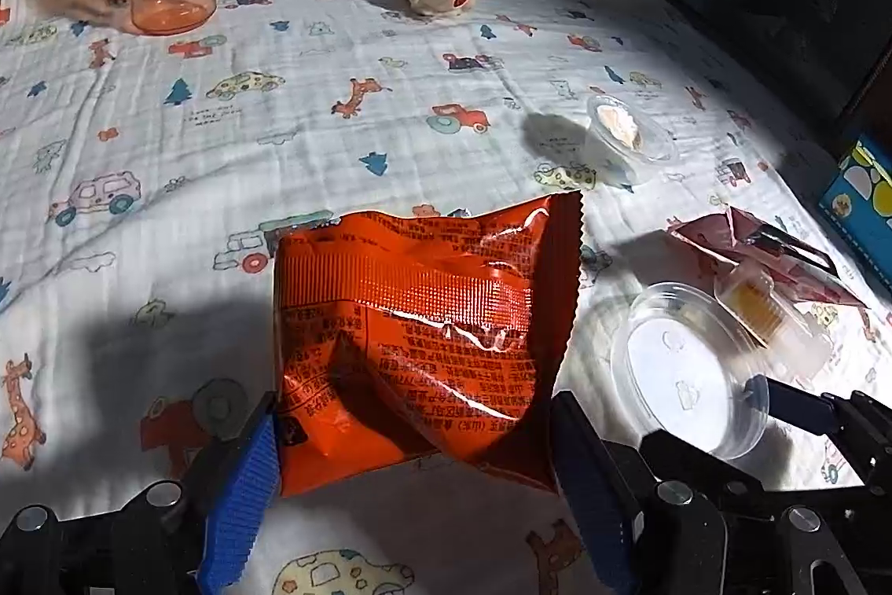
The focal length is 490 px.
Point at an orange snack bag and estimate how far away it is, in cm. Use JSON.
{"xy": [424, 340], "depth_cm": 10.7}
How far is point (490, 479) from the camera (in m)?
0.166
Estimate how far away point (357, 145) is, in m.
0.264
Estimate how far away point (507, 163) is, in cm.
28.0
